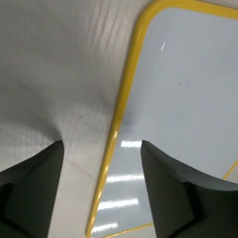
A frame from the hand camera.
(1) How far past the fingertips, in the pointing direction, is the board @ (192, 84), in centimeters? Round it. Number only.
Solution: 5
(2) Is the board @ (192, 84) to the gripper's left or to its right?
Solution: right
